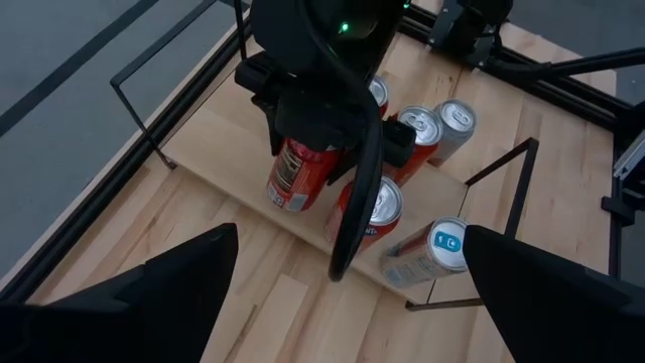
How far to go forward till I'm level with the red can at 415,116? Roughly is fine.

0.28 m

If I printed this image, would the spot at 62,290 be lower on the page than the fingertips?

yes

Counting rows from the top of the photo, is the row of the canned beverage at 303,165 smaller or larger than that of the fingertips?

smaller

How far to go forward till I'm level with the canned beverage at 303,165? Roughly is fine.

0.23 m

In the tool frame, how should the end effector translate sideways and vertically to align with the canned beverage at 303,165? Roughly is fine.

left 0.03 m and down 0.04 m

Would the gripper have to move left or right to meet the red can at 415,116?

right

